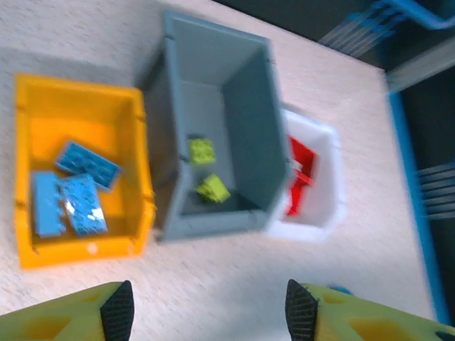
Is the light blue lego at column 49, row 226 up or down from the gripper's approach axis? down
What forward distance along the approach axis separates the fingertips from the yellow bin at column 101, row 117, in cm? 28.8
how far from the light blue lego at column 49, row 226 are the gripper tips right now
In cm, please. 25.8
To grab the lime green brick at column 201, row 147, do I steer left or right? left
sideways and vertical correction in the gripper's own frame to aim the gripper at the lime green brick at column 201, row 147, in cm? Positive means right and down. -1.3, 7.0
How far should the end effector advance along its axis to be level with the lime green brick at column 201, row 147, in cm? 33.1
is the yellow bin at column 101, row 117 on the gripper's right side no
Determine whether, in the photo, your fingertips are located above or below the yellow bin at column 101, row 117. below
